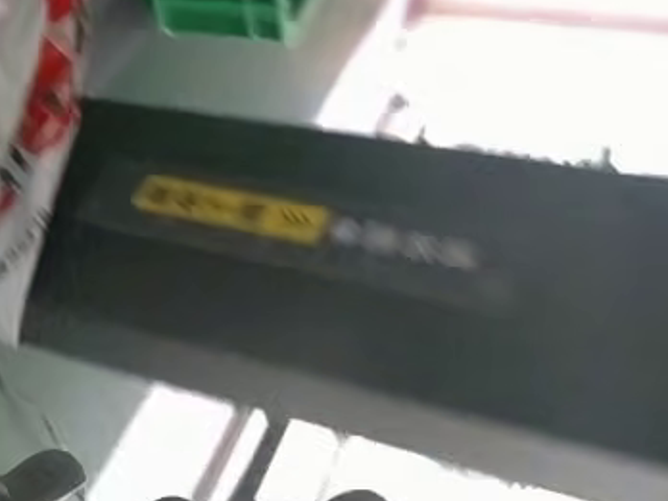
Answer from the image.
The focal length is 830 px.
**Tell me the distance between the camera and the point at (325, 219). Report lengths in centimeters.**
37.8cm, roughly.

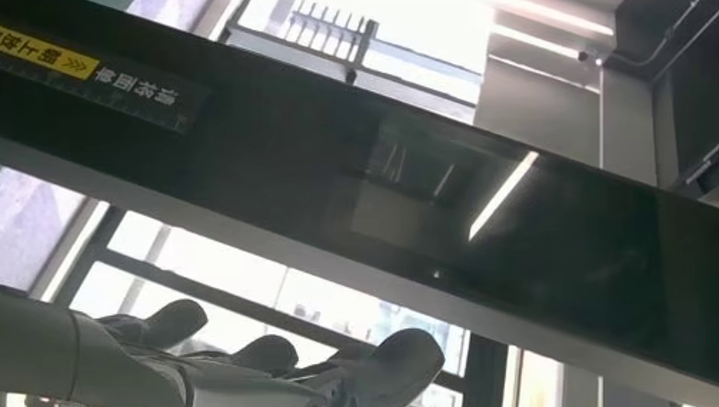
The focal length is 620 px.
**Tell me the distance between the camera and the point at (106, 29). Report lengths in centimeters.**
44.6cm, roughly.

